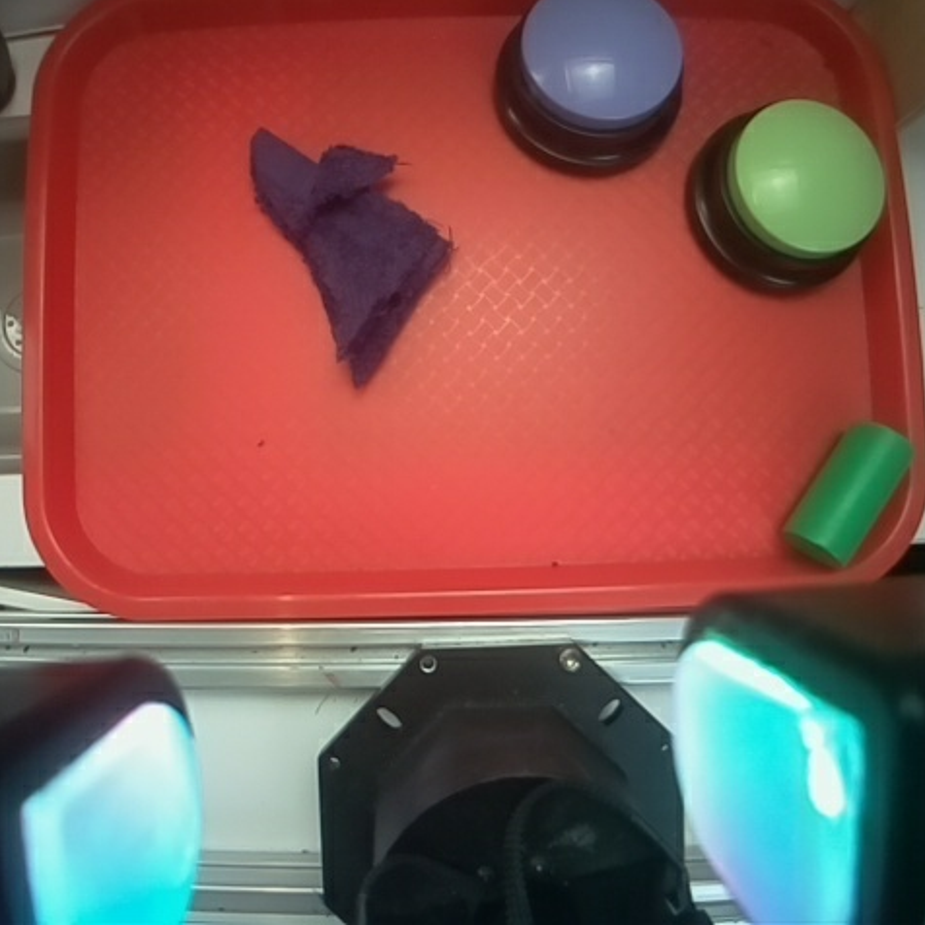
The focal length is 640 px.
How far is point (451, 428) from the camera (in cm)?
29.2
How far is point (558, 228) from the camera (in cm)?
30.0
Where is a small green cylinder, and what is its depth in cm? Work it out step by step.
Position in the image: (846, 494)
Edge pixels: (809, 555), (893, 429)
Size in the image = sqrt((893 - 809)^2 + (555 - 429)^2) = 151 px
Physical size: about 6.8 cm
Distance from the camera = focal length * physical size / size in the image = 640 * 6.8 / 151 = 28.8 cm
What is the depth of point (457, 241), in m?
0.297
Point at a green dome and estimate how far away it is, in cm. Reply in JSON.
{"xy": [801, 181], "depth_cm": 27.0}
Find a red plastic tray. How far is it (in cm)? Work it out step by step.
Position in the image: (492, 537)
Edge pixels: (26, 307), (914, 307)
Size in the image = 914 - 26 = 888 px
Physical size: about 41.2 cm
Distance from the camera = focal length * physical size / size in the image = 640 * 41.2 / 888 = 29.7 cm
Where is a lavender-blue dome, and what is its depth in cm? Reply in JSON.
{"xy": [591, 61], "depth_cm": 27.1}
